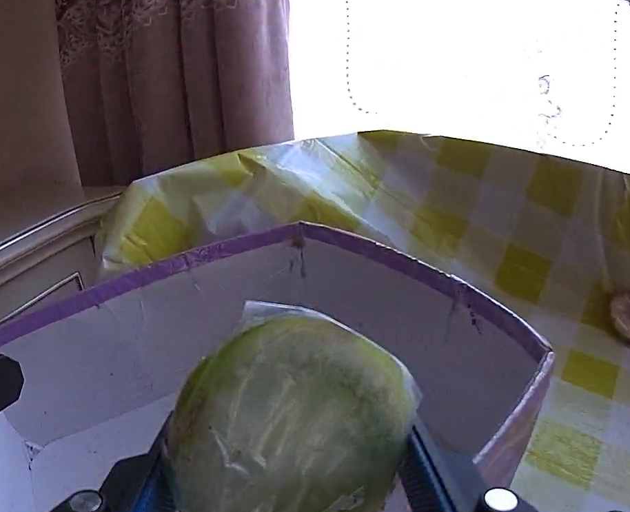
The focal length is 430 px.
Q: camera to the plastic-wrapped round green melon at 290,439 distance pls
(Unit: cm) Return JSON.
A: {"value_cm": 8.9}
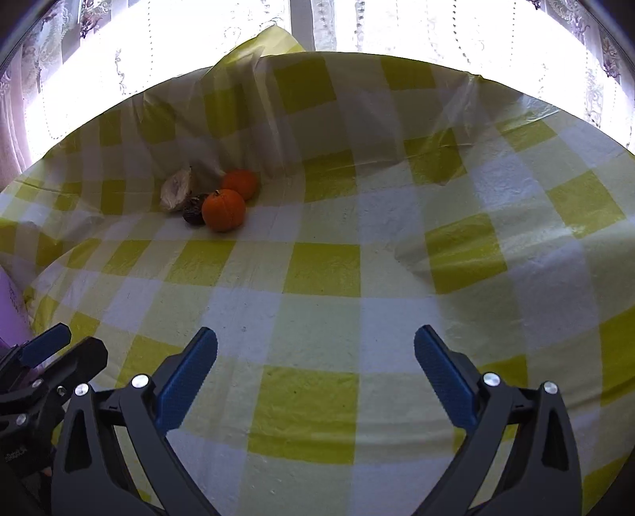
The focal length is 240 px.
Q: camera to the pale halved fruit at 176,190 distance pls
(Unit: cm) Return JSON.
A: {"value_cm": 26.3}
